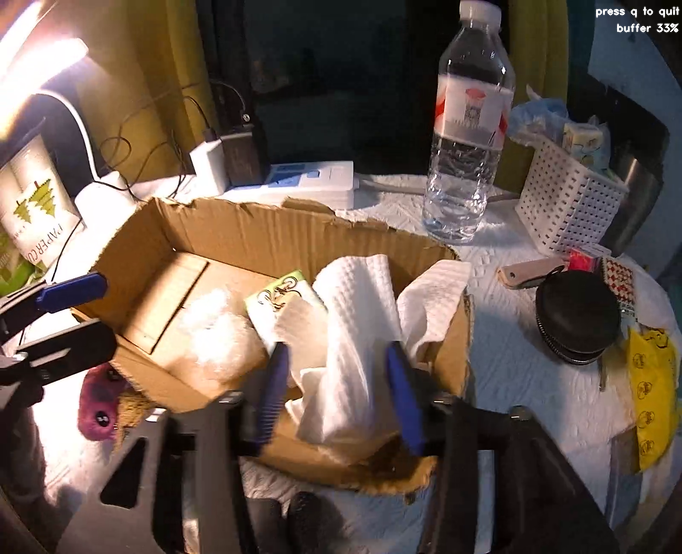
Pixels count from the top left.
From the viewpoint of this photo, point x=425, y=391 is 0.080 m away.
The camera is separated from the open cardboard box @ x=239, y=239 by 0.196 m.
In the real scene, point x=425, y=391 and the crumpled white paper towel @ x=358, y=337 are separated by 0.042 m, point to point.
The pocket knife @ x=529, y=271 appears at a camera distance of 0.202 m.
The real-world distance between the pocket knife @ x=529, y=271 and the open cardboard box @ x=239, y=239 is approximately 0.262 m.
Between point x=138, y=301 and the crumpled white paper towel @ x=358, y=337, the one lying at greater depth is point x=138, y=301.
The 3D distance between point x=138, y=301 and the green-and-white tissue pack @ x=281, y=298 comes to 0.159 m.
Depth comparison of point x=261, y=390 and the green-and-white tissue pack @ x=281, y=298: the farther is the green-and-white tissue pack @ x=281, y=298.
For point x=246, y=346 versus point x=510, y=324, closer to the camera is point x=246, y=346.
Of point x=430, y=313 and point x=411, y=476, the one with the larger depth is point x=430, y=313.
